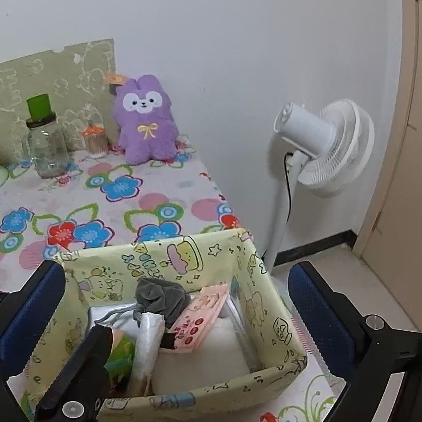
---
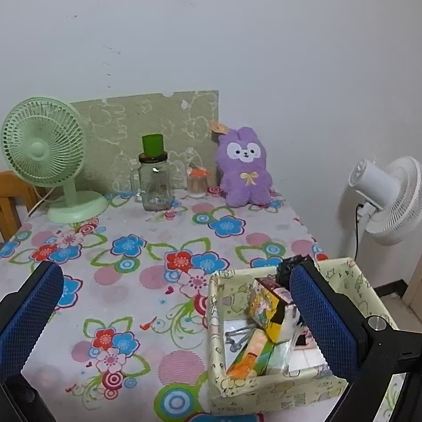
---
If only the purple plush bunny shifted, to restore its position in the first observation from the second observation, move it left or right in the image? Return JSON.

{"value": "left"}

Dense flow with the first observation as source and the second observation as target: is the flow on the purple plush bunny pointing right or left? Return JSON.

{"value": "right"}

